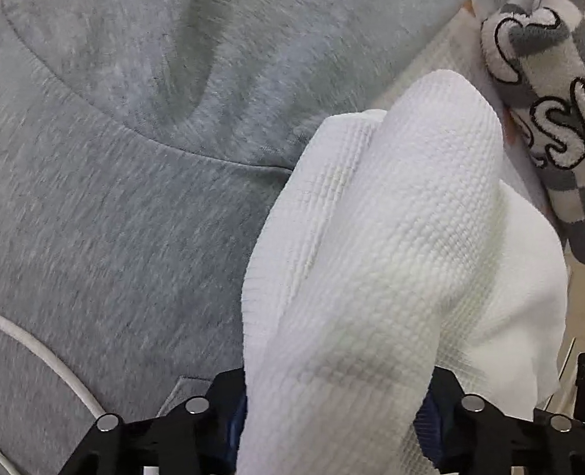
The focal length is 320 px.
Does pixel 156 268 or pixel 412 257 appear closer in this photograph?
pixel 412 257

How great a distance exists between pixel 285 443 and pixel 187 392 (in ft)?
0.173

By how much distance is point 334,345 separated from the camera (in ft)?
0.220

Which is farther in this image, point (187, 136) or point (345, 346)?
point (187, 136)

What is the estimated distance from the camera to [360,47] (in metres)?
0.120

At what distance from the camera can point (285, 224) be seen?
0.325 feet

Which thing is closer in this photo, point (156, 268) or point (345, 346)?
point (345, 346)

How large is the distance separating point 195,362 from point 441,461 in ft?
0.280

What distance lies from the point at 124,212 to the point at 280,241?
5.3 centimetres

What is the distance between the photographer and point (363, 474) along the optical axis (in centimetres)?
6.1

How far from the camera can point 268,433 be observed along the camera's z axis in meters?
0.066

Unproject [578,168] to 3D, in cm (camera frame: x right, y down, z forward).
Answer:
(21.6, -6.1, 16.3)

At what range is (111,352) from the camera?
90mm

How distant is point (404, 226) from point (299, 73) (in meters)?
0.077

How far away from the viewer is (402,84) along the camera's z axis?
13.5cm

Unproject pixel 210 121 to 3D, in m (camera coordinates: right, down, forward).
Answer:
(-0.029, -0.040, 0.101)

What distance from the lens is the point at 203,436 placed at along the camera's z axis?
6.8 cm

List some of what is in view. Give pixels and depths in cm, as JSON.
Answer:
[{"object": "grey hoodie", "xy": [104, 142], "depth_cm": 8.8}, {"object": "white waffle-knit garment", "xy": [385, 270], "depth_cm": 7.0}]
